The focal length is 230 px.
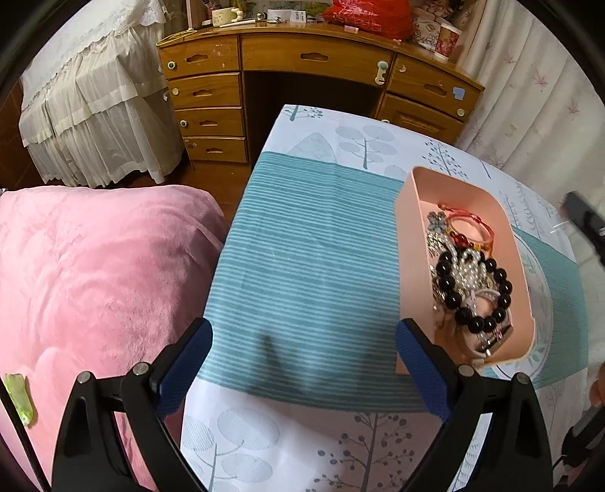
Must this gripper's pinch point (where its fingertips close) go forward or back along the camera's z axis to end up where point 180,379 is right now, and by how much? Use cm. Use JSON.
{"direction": "back", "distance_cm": 5.9}

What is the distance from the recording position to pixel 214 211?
1.485 feet

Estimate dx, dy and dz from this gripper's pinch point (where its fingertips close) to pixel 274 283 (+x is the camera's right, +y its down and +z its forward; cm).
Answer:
(-2.0, -1.4, 4.7)

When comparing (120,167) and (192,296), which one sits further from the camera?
(120,167)

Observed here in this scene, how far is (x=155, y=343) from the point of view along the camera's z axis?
29.8cm

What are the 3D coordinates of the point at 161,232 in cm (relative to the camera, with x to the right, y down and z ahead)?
(-23.5, -4.1, 34.0)

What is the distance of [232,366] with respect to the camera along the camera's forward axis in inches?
5.80

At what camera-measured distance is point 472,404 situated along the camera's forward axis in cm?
4.7

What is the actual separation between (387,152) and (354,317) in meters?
0.212

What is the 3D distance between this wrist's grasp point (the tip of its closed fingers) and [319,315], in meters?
0.041

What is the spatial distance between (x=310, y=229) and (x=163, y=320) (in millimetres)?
286

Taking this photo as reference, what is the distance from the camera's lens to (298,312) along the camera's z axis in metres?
0.168

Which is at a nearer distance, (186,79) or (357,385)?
(357,385)

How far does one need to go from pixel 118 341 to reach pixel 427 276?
413mm

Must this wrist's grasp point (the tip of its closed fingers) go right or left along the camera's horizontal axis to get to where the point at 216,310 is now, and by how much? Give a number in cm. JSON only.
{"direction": "left", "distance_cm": 6.3}

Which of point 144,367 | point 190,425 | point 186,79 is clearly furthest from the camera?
point 186,79

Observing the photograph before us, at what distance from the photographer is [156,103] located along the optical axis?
71.2 cm

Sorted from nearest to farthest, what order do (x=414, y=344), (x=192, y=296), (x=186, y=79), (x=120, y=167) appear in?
(x=414, y=344) → (x=192, y=296) → (x=186, y=79) → (x=120, y=167)

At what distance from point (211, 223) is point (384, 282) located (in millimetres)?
363

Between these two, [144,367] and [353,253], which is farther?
[353,253]

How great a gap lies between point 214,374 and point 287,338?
60mm

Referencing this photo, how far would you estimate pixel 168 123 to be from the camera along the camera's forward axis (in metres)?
0.841

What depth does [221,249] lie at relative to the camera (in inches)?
17.75

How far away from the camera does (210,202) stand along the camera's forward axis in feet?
1.482

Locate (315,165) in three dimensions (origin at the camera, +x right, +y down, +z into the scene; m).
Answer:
(0.015, -0.097, 0.236)

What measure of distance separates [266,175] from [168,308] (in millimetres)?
266

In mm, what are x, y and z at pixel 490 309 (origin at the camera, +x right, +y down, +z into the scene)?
(191, 53, 174)
